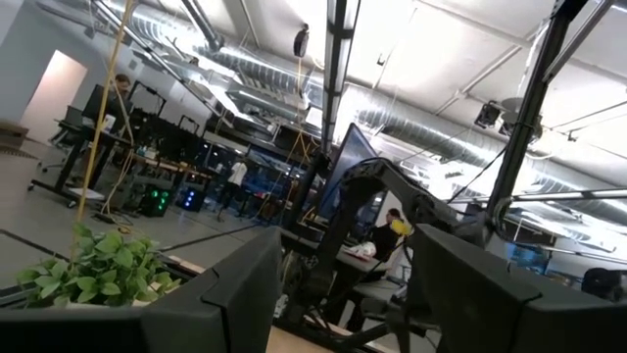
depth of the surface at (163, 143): 4.5 m.
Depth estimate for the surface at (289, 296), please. 0.8 m.
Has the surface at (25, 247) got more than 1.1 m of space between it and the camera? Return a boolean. True
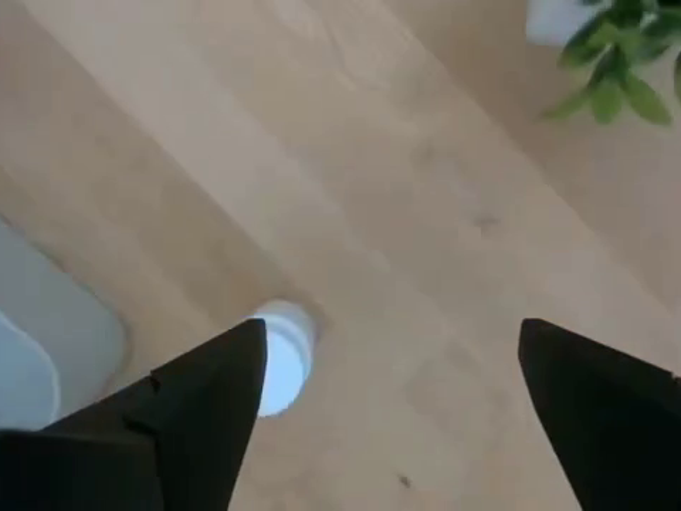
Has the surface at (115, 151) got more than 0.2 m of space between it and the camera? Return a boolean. True
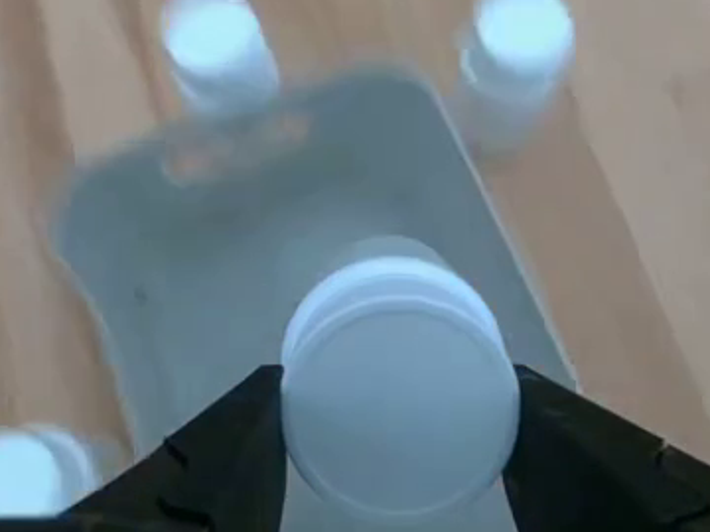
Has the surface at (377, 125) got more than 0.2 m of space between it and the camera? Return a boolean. True
